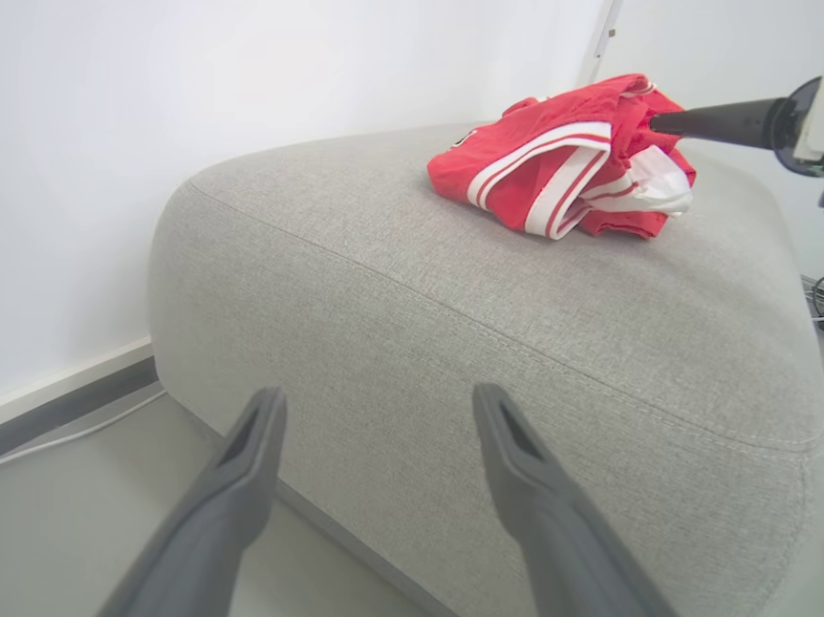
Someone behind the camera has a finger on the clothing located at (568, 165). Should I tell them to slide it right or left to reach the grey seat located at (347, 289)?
left
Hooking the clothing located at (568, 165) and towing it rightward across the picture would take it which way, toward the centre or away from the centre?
away from the centre
